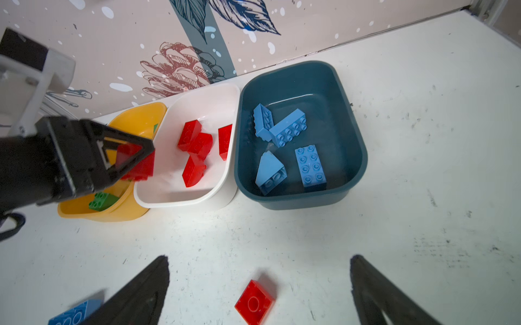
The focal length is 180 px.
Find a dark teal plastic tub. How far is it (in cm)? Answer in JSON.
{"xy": [302, 86], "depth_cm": 35.7}
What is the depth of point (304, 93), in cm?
36.6
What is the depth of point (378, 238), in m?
0.218
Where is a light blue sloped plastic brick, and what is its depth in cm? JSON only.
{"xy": [263, 119], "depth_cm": 33.3}
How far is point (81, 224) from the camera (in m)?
0.370
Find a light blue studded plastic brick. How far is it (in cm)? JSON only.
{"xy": [272, 174], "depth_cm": 26.5}
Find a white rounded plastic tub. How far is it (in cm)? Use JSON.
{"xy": [210, 104], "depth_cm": 40.7}
